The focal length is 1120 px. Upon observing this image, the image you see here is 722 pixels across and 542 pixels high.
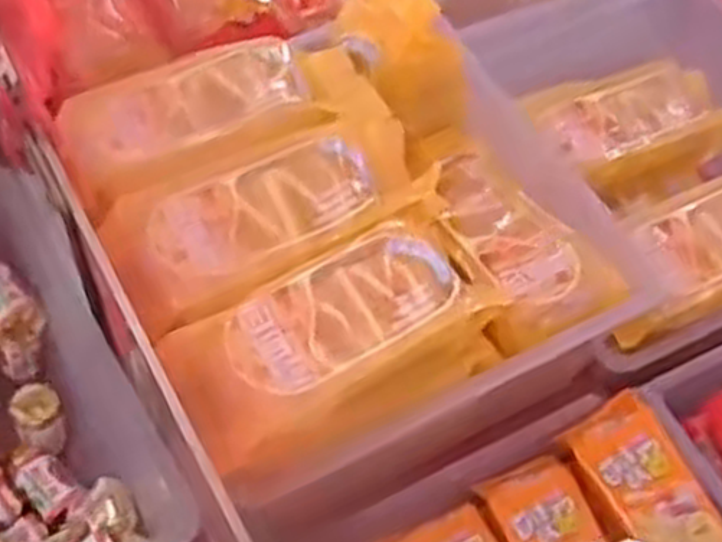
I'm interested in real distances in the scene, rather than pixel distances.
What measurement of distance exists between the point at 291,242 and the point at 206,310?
6.2 cm

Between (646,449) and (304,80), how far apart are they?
0.32 m

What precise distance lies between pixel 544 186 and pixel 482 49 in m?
0.34

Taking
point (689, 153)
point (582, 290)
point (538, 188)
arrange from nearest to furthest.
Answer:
point (582, 290) < point (538, 188) < point (689, 153)

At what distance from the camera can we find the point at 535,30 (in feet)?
3.36

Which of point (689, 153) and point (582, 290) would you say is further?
point (689, 153)

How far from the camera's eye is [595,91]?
870 mm

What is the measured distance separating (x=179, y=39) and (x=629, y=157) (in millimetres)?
340

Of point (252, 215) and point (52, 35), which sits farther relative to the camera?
point (52, 35)

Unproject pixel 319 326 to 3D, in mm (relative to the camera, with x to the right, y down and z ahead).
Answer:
(-22, 30, 597)

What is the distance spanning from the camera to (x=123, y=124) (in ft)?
2.24

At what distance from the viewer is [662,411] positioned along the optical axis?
27.93 inches

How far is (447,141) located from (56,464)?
0.34 meters

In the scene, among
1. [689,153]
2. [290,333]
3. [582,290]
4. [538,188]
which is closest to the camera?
[290,333]

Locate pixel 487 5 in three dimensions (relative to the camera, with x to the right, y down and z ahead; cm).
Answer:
(11.8, -24.8, 106.1)

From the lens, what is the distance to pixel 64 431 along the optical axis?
745 millimetres

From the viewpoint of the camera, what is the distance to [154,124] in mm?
684

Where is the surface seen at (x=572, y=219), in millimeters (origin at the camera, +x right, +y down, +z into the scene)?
(136, -33, 732)

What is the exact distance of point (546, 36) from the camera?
1.02 m

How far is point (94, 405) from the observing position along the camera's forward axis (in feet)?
2.33

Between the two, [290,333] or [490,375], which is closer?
[290,333]

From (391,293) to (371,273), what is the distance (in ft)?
0.06

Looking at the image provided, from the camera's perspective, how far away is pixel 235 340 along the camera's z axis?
0.58m
